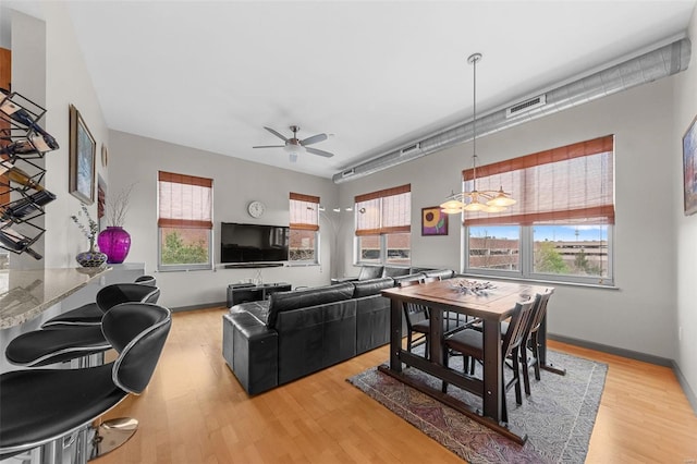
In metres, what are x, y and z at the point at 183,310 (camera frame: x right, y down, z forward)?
(-2.99, 1.43, 4.91)

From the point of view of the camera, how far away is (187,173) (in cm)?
509

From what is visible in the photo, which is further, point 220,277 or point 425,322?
point 220,277

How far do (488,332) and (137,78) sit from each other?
14.0ft

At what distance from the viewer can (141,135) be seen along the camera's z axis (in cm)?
459

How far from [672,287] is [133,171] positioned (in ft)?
23.9

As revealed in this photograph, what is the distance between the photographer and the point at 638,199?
293cm

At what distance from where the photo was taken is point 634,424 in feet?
6.30

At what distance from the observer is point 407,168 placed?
5.55 metres

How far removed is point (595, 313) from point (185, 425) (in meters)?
4.27

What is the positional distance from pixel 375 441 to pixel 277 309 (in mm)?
1244

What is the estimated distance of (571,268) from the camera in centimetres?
349

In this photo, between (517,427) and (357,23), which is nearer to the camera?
(517,427)

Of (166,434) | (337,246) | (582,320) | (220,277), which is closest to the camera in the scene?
(166,434)

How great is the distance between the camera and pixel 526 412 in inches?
80.7

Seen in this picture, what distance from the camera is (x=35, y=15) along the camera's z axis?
1769 mm

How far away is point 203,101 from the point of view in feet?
11.4

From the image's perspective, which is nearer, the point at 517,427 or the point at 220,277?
the point at 517,427

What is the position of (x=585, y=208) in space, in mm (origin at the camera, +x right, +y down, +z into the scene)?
(2891, -286, 3305)

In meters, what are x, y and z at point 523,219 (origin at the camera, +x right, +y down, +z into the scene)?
(2.47, -0.18, 3.83)

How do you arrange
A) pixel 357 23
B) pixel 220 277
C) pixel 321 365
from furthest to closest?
pixel 220 277, pixel 321 365, pixel 357 23

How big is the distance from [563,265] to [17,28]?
555 centimetres

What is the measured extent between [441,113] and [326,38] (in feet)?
6.56
